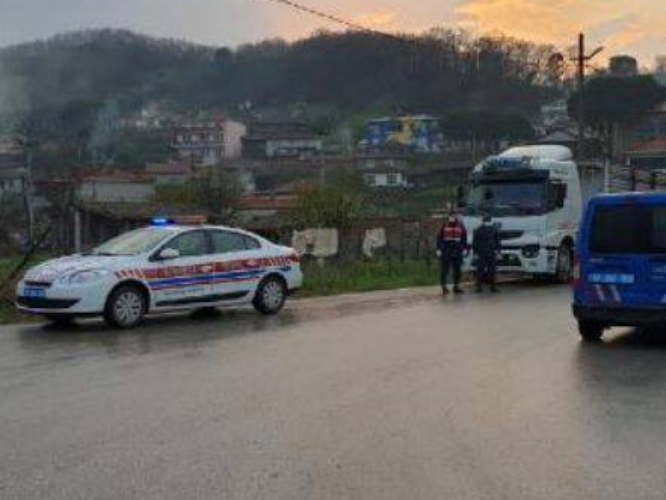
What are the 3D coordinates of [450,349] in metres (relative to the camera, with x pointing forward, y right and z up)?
(13.09, 1.44, -1.22)

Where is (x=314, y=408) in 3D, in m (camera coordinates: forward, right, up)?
(9.13, -0.15, -1.34)

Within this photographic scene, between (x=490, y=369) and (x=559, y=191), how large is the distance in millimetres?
13962

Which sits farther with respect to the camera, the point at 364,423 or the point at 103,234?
the point at 103,234

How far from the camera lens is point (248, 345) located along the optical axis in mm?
13732

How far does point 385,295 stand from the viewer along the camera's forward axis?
2276 cm

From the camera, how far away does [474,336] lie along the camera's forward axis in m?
14.5

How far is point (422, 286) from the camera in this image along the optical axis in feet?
83.9

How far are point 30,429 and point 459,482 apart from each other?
357 centimetres

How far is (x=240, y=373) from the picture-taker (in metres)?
11.2

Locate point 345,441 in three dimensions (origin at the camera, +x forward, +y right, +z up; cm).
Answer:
(778, 9, -139)

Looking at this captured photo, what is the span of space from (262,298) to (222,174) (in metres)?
46.4

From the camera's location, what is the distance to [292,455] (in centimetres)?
734

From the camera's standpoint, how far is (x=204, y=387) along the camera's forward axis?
1029cm

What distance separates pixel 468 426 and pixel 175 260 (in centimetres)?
903

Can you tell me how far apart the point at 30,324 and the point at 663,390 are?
1045 centimetres

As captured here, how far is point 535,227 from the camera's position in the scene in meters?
24.5

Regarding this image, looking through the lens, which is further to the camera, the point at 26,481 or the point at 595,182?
the point at 595,182

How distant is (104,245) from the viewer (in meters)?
17.1

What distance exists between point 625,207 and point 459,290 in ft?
32.5

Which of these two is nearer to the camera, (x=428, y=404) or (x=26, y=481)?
(x=26, y=481)

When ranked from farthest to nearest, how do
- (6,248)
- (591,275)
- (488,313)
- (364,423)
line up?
(6,248) > (488,313) > (591,275) > (364,423)

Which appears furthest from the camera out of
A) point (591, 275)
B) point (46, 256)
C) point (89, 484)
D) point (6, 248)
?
point (6, 248)
